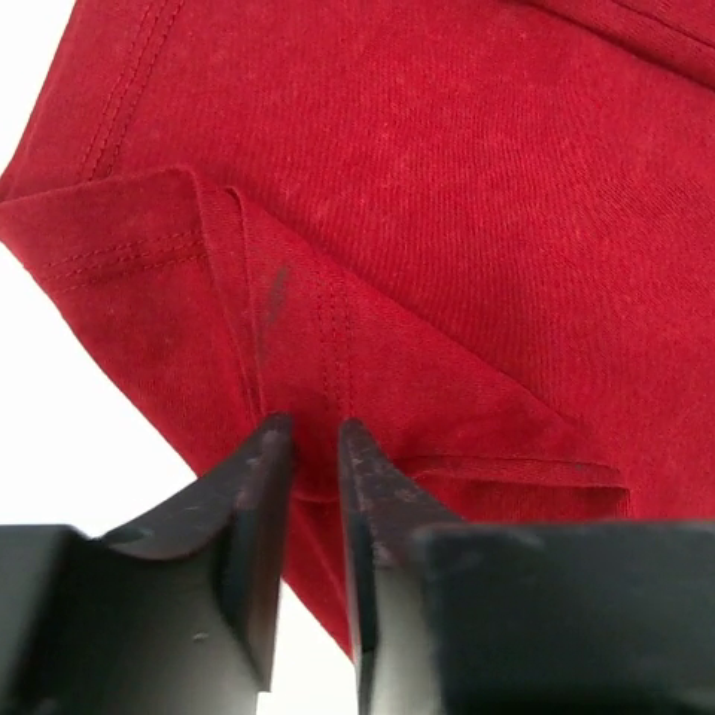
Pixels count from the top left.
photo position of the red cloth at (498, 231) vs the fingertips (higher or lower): higher
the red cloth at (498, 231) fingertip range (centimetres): 7.2
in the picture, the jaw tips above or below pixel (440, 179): below
